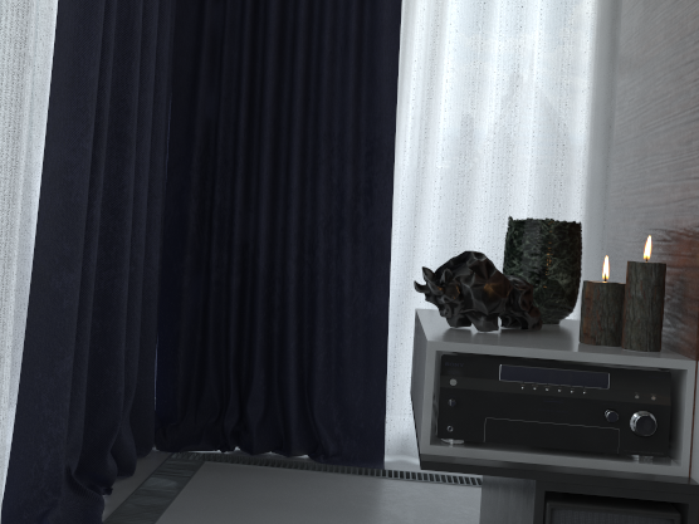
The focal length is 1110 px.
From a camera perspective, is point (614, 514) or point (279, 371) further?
point (279, 371)

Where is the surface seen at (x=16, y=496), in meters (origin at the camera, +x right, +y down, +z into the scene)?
(-0.66, 0.47, 2.18)

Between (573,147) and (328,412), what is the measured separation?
1.07 m

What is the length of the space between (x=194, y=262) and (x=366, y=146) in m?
0.62

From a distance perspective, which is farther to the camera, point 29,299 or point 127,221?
point 127,221

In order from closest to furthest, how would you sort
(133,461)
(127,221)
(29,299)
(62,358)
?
(29,299) → (62,358) → (127,221) → (133,461)

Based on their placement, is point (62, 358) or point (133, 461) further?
point (133, 461)

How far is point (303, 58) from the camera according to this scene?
3.23m

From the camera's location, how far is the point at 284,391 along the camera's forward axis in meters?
3.26

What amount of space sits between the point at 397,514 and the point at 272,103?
1232 millimetres

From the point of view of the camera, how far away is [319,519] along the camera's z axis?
262 centimetres

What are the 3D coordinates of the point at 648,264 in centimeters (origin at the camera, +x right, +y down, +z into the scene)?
(50, 0, 192)

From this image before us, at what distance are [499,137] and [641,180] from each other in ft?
3.52

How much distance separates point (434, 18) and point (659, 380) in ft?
5.74

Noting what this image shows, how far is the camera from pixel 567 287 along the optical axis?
2.40m

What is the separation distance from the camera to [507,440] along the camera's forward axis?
186cm

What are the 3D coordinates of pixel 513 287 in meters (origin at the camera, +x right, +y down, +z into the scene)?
(0.31, 0.05, 2.14)

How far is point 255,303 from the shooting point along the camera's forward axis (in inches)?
128

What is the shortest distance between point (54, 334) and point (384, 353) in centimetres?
128

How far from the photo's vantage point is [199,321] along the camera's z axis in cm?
335

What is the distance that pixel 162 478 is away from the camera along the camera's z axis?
2.90m

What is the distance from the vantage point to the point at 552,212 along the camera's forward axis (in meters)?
3.31

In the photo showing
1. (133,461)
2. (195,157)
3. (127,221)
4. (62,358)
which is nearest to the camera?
(62,358)
